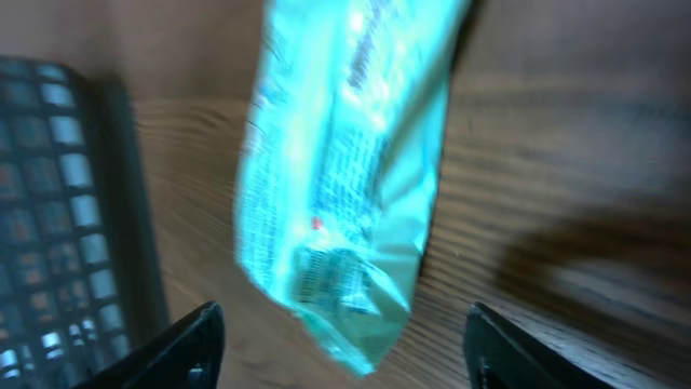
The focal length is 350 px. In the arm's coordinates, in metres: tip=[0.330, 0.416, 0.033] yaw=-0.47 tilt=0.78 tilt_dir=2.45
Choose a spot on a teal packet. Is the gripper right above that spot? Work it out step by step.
Teal packet: pixel (339, 174)
Going straight down, the gripper lands at: (396, 286)
Gap right in the picture ≈ -0.017 m
Gap up in the picture ≈ 0.035 m
Picture right, in the arm's axes = (cos(yaw), sin(yaw)) = (cos(-0.47), sin(-0.47)) = (0.892, -0.453)
Picture up, in the arm's axes = (-sin(yaw), cos(yaw)) = (0.453, 0.892)
Move = gap right × picture right + gap up × picture up = -0.017 × (0.892, -0.453) + 0.035 × (0.453, 0.892) = (0.001, 0.039) m
Goal = tip + move = (0.330, 0.416) + (0.001, 0.039) = (0.331, 0.455) m
Length of the move = √(0.001² + 0.039²) = 0.039 m
Lined up (within 0.02 m)? 0.039 ≥ 0.02, so no
